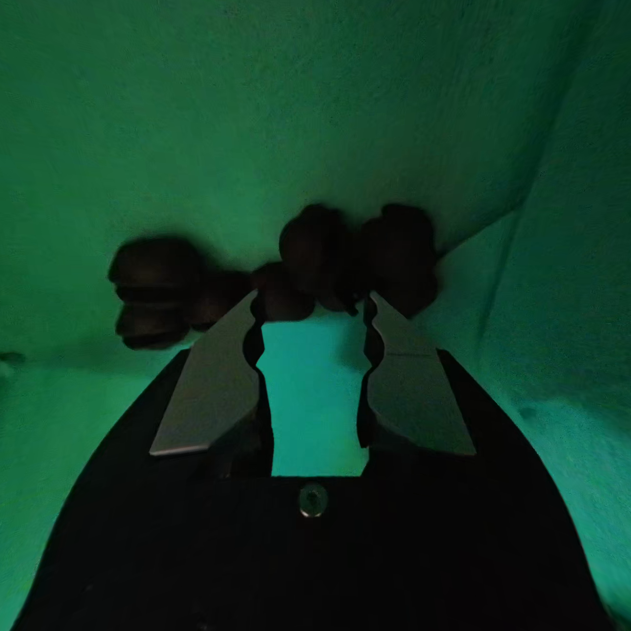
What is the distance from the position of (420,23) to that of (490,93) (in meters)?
0.04

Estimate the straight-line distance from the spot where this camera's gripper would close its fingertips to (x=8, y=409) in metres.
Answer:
0.39

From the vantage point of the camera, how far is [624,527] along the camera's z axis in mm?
111

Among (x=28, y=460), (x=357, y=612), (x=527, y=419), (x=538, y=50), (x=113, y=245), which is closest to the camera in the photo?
(x=357, y=612)

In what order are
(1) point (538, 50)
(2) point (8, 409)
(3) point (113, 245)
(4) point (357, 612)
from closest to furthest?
(4) point (357, 612) → (1) point (538, 50) → (3) point (113, 245) → (2) point (8, 409)

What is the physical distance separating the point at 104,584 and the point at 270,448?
267 millimetres

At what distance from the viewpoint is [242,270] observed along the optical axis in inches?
7.09

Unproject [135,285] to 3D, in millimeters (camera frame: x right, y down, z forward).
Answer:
(-111, -19, 163)

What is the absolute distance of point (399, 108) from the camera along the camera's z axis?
0.12 m

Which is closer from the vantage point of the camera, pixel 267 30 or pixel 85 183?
pixel 267 30

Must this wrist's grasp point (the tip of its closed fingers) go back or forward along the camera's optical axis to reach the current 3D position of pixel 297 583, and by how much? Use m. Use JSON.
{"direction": "back", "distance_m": 0.113}

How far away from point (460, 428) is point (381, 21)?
0.496ft

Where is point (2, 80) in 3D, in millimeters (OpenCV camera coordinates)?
(-147, -110, 124)

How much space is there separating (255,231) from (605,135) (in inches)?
5.98

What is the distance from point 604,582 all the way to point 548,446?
61 millimetres

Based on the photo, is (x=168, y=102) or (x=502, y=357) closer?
(x=168, y=102)

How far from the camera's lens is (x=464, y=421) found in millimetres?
68

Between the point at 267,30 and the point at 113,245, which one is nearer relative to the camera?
the point at 267,30

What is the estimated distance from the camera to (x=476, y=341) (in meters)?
0.17

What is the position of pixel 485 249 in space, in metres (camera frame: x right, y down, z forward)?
(0.093, -0.036, 0.145)

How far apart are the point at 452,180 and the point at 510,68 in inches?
1.72

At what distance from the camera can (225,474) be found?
0.221 feet

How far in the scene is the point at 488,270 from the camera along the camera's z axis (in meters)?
0.15

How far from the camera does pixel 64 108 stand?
127 mm

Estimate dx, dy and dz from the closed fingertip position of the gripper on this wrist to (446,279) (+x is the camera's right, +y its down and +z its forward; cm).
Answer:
(7.7, -0.7, 0.1)

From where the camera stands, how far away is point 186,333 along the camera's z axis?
192 millimetres

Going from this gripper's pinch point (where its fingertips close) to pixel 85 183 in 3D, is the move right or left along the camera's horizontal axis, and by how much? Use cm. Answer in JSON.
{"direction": "left", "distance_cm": 12.9}
